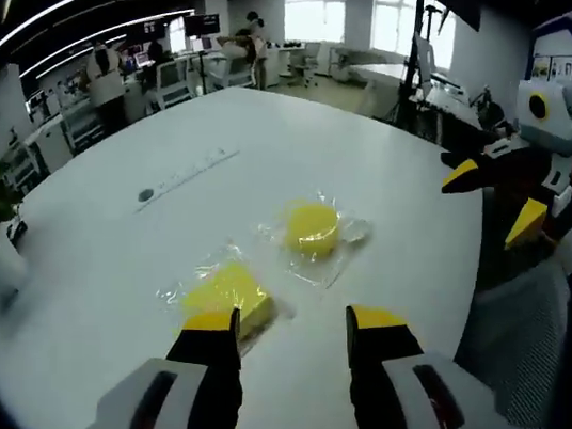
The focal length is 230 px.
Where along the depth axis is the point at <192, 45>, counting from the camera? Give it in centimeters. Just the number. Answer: 261.7
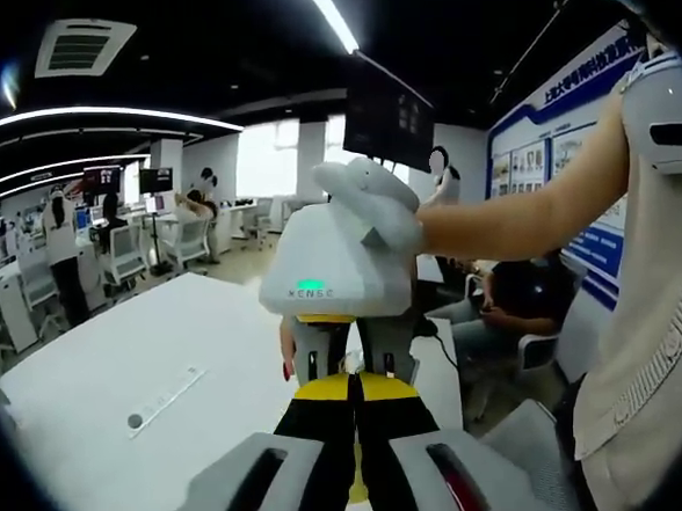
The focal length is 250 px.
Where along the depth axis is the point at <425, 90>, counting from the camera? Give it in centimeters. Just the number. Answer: 308.1
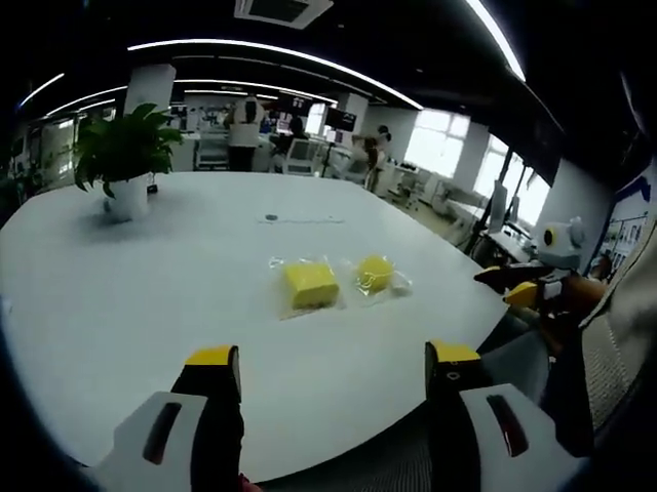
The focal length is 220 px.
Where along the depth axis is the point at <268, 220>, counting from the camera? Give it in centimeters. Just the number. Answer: 62.0
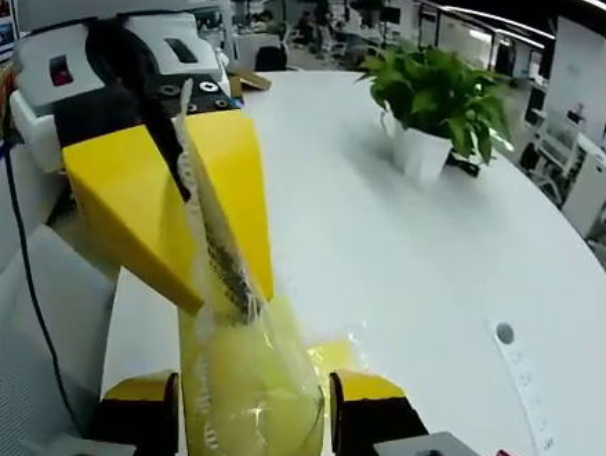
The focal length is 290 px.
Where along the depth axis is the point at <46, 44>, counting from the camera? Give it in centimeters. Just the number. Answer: 5.9
